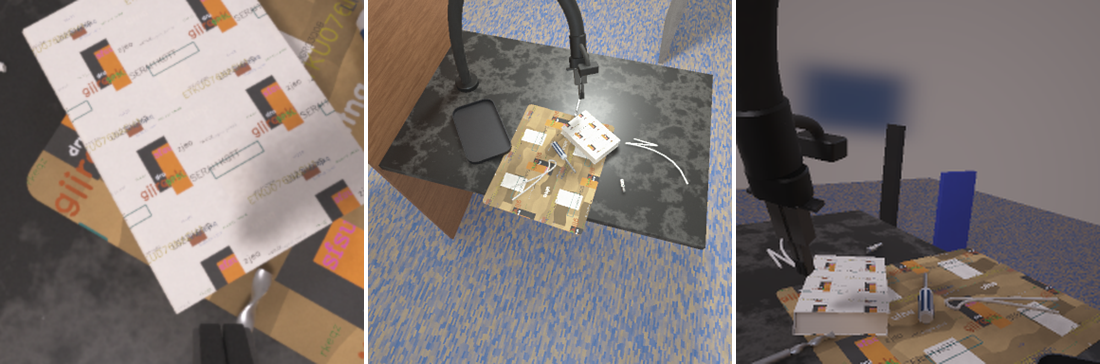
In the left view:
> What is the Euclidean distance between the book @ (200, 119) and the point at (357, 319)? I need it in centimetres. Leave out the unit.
13.6
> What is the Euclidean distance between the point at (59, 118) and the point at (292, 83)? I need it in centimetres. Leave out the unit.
14.0
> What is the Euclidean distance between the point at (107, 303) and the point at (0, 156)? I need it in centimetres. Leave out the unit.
11.1
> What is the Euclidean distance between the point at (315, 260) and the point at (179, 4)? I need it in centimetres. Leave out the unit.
16.0
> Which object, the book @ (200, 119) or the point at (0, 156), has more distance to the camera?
point at (0, 156)
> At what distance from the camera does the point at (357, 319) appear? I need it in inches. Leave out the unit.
8.2
